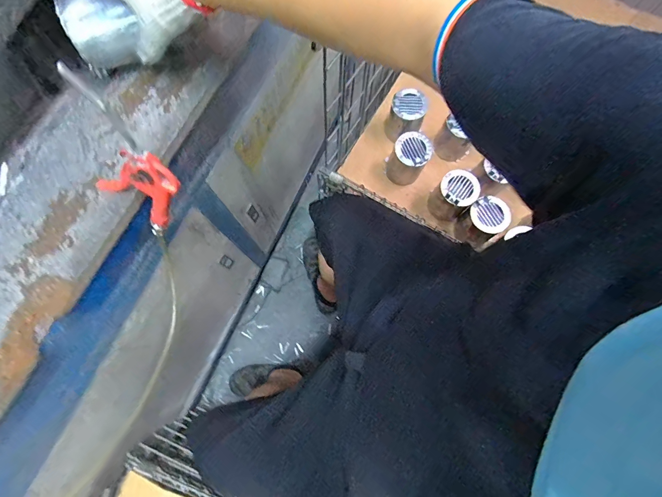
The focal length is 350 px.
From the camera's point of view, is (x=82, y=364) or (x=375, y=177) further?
(x=375, y=177)

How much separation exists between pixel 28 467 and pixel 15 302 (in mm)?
229

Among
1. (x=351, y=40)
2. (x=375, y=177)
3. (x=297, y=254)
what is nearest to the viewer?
(x=351, y=40)

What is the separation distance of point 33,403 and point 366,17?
56.2 cm

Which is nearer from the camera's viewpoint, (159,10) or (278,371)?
(159,10)

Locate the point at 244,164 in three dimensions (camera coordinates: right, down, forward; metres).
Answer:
(-0.175, -0.170, 0.700)

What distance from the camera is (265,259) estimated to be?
108.1cm

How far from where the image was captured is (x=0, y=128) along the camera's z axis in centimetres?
43.6

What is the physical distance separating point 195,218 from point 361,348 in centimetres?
35.8

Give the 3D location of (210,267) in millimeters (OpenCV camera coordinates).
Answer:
(-268, 42, 770)

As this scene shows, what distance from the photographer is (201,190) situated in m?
0.579

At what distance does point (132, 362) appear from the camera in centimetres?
60.5

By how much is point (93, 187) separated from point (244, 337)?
843 mm

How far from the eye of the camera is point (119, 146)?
0.434 meters

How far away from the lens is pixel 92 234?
0.401 meters

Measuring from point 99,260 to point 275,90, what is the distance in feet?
1.580

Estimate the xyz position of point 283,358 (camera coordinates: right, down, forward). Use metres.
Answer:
(-0.161, 0.369, 1.164)

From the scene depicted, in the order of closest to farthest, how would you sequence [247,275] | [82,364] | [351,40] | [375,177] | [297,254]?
[351,40], [82,364], [375,177], [247,275], [297,254]

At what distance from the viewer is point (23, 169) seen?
0.448 meters

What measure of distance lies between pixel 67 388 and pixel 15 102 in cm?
38.0

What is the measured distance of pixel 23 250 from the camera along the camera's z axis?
411 millimetres

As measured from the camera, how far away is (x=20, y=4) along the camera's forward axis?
355 mm

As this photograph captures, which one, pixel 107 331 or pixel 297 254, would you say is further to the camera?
pixel 297 254
